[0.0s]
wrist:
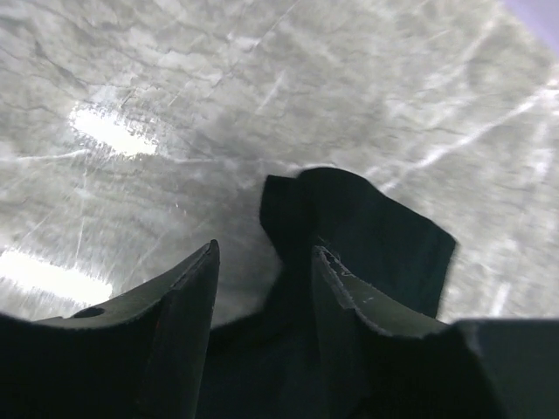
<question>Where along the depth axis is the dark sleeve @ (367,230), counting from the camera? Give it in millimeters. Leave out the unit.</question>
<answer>218</answer>
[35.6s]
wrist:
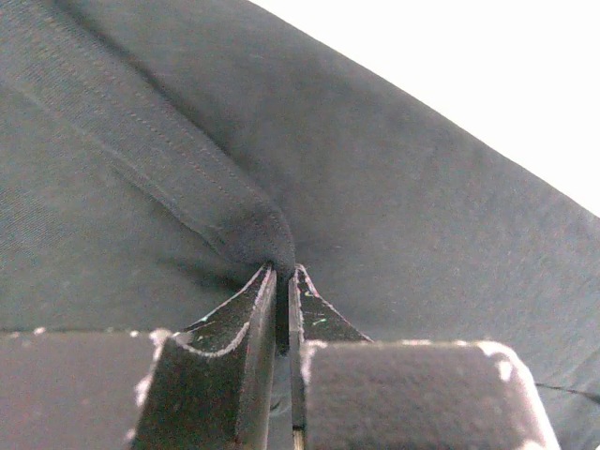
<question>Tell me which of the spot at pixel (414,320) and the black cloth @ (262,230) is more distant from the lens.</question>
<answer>spot at pixel (414,320)</answer>
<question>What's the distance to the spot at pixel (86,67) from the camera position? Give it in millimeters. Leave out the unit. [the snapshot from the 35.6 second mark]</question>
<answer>117</answer>
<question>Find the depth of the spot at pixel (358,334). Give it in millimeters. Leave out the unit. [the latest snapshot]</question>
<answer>81</answer>
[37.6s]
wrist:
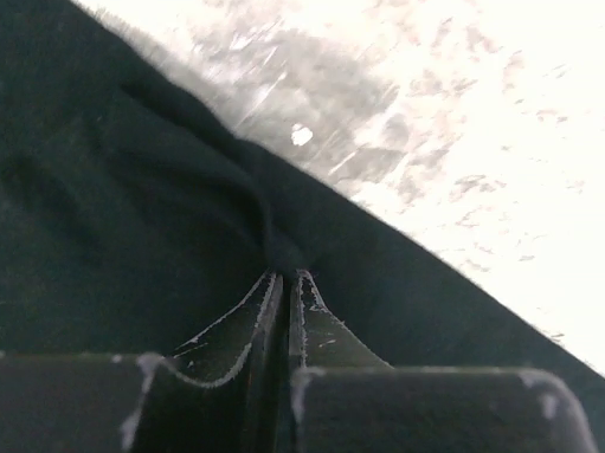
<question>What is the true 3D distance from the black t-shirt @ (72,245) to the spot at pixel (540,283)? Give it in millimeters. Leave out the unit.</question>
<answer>202</answer>
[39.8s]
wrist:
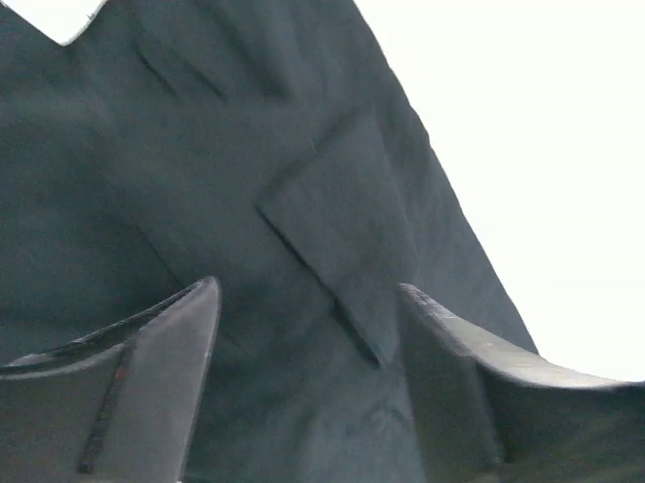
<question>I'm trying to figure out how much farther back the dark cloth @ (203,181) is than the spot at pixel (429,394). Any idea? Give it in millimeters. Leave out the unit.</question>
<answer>83</answer>
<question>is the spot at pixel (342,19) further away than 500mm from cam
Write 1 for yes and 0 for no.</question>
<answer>0</answer>
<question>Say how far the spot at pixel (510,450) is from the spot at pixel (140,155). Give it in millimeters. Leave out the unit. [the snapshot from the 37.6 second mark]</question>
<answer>137</answer>
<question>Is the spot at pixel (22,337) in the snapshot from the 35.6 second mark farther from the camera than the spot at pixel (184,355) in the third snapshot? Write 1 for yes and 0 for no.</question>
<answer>0</answer>
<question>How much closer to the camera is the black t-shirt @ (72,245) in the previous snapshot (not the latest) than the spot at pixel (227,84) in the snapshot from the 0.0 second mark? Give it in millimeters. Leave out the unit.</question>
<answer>35</answer>
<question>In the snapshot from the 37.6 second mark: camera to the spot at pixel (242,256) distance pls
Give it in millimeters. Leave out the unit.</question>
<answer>167</answer>
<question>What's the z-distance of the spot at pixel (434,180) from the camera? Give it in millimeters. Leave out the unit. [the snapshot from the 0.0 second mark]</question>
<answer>234</answer>
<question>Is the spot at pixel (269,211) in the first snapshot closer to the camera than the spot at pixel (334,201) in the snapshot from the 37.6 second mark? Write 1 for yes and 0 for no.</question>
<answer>0</answer>
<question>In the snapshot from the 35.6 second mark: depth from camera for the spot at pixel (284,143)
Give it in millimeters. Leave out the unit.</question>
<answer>154</answer>
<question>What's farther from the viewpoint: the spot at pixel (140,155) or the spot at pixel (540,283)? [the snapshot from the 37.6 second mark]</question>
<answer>spot at pixel (540,283)</answer>
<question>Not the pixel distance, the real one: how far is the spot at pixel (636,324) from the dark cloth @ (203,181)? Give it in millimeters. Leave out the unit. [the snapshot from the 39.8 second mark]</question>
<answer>604</answer>
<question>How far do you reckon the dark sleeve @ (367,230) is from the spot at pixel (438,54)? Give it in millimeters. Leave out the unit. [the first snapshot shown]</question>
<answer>125</answer>
